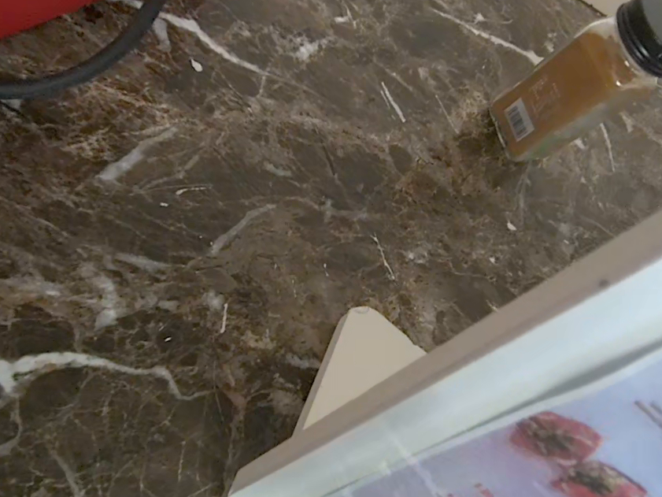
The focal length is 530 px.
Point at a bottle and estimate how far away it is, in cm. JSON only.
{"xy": [605, 72], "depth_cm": 28.8}
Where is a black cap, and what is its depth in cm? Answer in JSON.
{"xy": [652, 26], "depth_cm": 26.9}
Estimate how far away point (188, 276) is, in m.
0.226
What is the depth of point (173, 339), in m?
0.215
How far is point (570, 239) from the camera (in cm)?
35.7
